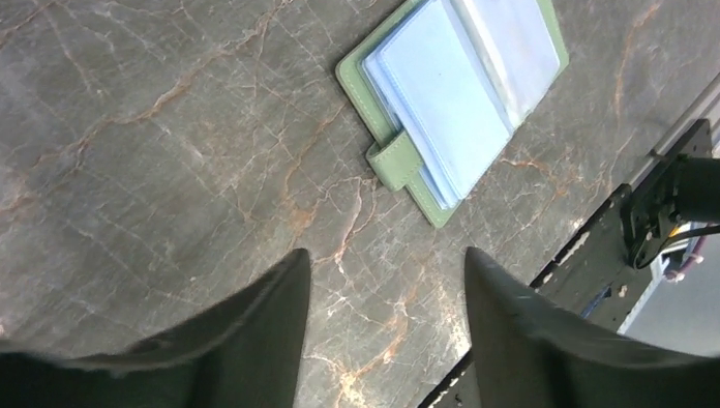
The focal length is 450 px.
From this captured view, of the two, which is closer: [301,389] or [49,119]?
[49,119]

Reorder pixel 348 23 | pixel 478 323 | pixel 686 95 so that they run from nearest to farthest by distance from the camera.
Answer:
pixel 478 323
pixel 348 23
pixel 686 95

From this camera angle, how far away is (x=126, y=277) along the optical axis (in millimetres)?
163

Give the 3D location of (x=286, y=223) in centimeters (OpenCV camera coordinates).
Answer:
(-3.1, 0.8, 19.5)

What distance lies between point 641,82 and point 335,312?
34.0cm

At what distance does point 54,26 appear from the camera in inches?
5.68

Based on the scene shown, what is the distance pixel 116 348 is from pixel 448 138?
169 millimetres

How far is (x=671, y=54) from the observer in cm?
40.1

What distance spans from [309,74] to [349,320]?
0.384 feet

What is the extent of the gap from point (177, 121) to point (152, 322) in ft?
0.243

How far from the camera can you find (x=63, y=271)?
0.500 feet

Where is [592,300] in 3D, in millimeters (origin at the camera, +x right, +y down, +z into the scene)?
(192, 80, 356)

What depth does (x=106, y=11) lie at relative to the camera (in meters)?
0.151

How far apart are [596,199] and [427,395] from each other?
20.8cm

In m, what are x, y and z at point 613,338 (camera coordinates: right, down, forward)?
(0.045, 0.024, 0.076)

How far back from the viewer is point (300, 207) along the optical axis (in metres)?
0.198

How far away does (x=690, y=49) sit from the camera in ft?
1.397

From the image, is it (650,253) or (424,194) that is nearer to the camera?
(424,194)

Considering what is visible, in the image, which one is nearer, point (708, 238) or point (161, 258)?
point (161, 258)

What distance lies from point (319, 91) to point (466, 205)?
4.42 inches

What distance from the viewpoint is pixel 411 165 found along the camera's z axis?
215 mm

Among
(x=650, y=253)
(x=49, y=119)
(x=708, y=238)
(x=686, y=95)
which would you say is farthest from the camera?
(x=708, y=238)

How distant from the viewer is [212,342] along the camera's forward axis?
78 millimetres
